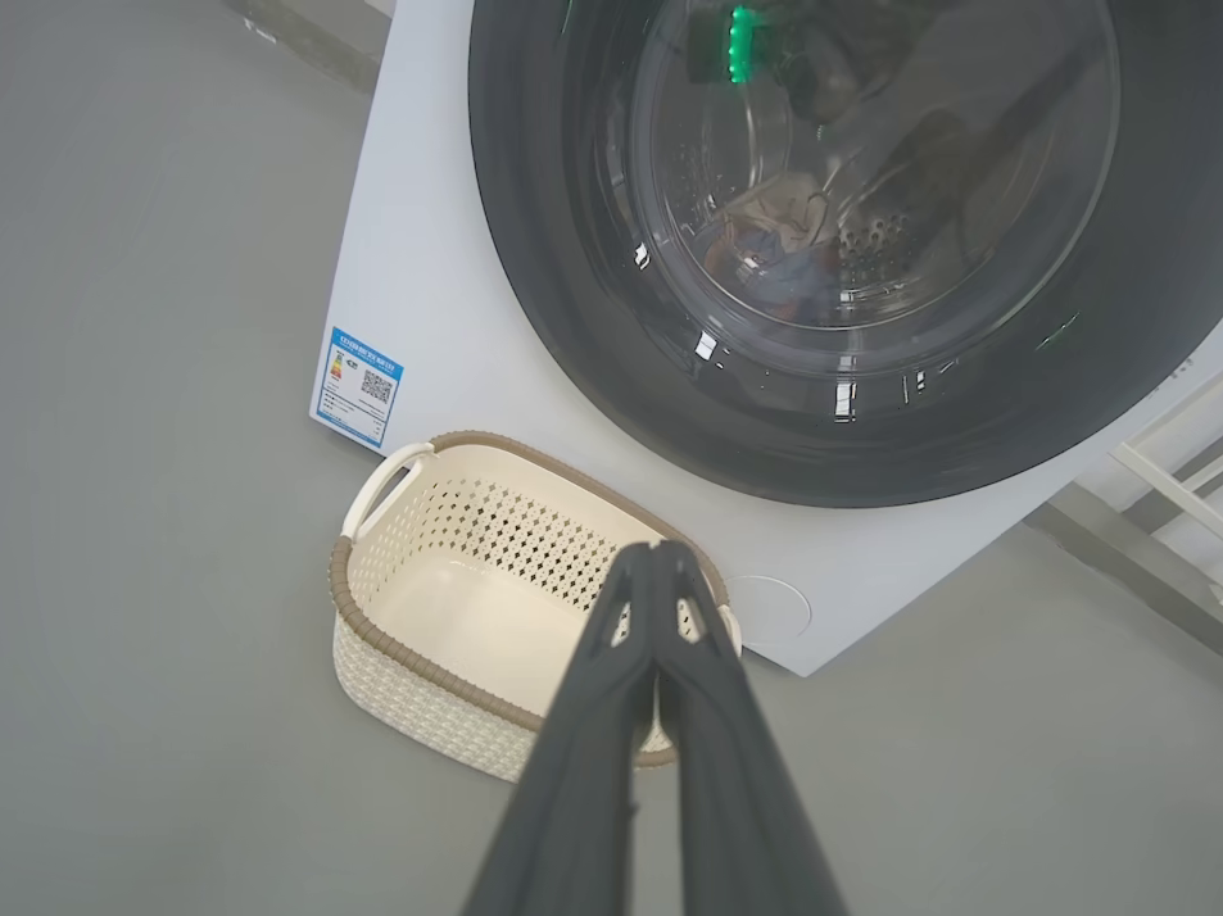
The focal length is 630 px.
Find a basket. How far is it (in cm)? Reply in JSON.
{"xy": [470, 566], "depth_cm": 58.1}
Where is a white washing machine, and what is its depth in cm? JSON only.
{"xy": [755, 344], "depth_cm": 47.7}
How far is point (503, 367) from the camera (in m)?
0.518
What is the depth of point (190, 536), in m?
0.467
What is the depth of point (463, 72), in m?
0.403
